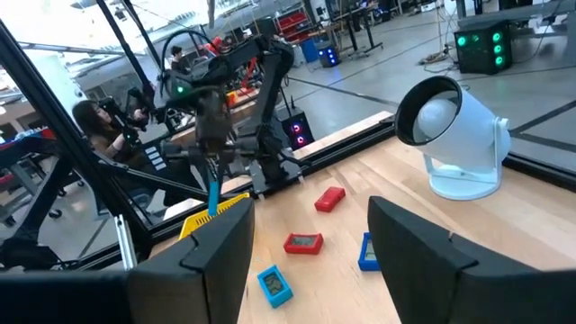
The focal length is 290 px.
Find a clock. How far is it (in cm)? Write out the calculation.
Position in the image: (274, 286)
Edge pixels: (265, 292), (285, 280)
Size in the image = sqrt((285 - 265)^2 + (292 - 280)^2) = 23 px
True size: about 3.5 cm
Depth = focal length * true size / size in the image = 290 * 3.5 / 23 = 44.1 cm
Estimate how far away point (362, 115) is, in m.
3.249
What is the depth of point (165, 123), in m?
2.079
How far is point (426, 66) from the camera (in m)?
3.996
